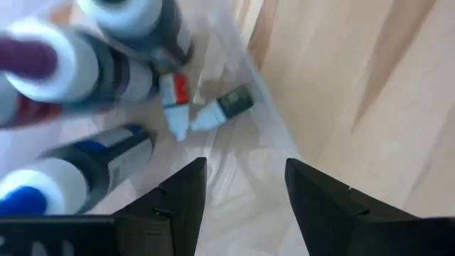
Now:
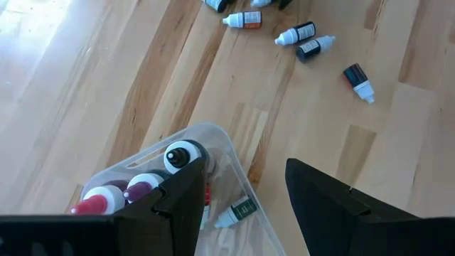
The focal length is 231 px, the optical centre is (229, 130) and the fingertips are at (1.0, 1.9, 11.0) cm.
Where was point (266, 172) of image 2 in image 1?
[270, 54]
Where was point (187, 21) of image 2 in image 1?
out of view
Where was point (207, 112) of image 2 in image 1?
out of view
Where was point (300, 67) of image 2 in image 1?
out of view
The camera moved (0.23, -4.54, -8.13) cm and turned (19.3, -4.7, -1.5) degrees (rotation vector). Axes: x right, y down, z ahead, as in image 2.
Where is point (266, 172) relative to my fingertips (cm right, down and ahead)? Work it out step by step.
In image 1: (270, 54)
Lens distortion: small
Without the rotation = (270, 54) rotated by (-19.3, 4.7, 1.5) degrees = (288, 135)
Disparity in y = 135 − 172 = -37 px
Pixels from centre = 135 − 130 = 5 px
Depth = (focal length × move down − pixels from centre × move ahead) ÷ disparity = (231 × (-4.54) − 5 × (-8.13)) ÷ (-37) = (-1048.74 − (-40.65)) ÷ (-37) = -1008.09 ÷ (-37) = 27.2 cm
Right of the camera = (x − centre x) × depth ÷ focal length = (266 − 229) × 27.2 ÷ 231 = 4.4 cm
Down from the camera = (y − centre y) × depth ÷ focal length = (172 − 130) × 27.2 ÷ 231 = 4.9 cm
Offset = (right, down, depth) − fingertips = (4.4, 4.9, 27.2) − (1.0, 1.9, 11.0) = (3.4, 3.0, 16.2) cm
Between the fingers? no
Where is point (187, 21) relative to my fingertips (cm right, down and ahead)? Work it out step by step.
In image 1: out of view, so can't triangulate
Depth ≈ 30.5 cm
Right of the camera = (x − centre x) × depth ÷ focal length = (187 − 229) × 30.5 ÷ 231 = -5.5 cm
Down from the camera = (y − centre y) × depth ÷ focal length = (21 − 130) × 30.5 ÷ 231 = -14.4 cm
Offset = (right, down, depth) − fingertips = (-5.5, -14.4, 30.5) − (1.0, 1.9, 11.0) = (-6.5, -16.3, 19.5) cm
Between the fingers? no
